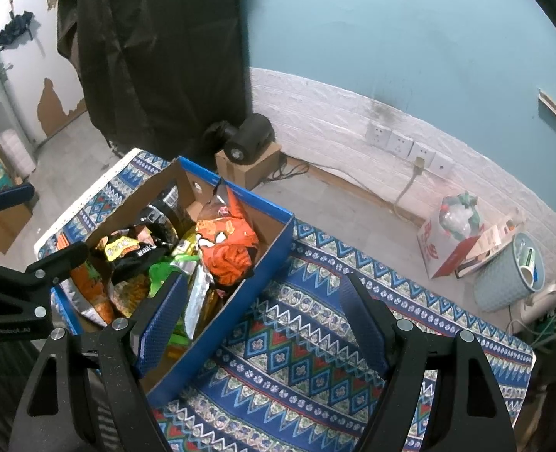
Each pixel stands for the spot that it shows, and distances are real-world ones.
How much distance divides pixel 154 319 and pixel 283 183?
0.95m

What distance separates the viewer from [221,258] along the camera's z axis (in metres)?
0.27

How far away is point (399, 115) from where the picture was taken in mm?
639

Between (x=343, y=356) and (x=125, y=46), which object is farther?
(x=125, y=46)

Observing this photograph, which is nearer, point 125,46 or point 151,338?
point 151,338

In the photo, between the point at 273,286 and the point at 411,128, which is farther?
the point at 411,128

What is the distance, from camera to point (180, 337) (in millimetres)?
238

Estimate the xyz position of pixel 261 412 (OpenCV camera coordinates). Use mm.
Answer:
(-18, 246, 242)

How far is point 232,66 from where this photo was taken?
2.332ft

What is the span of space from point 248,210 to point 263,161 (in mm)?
636

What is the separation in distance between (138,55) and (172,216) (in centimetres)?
49.1

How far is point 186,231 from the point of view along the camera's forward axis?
0.35 m

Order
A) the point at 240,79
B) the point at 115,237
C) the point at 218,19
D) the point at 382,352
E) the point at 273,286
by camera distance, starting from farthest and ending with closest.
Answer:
the point at 240,79, the point at 218,19, the point at 273,286, the point at 115,237, the point at 382,352

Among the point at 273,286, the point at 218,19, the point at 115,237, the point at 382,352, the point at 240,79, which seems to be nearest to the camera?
the point at 382,352

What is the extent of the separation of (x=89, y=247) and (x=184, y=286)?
28.4 cm

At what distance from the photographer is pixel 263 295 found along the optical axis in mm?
347

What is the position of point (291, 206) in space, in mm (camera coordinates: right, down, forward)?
(51, -77, 928)

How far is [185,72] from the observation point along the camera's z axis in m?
0.58

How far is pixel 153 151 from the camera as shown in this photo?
683 millimetres

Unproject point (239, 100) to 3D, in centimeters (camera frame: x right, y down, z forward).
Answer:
(-15.0, -50.3, 85.4)

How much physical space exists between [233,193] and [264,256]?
112 millimetres

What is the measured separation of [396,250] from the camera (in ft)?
2.69

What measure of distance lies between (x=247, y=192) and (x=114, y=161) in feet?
4.02
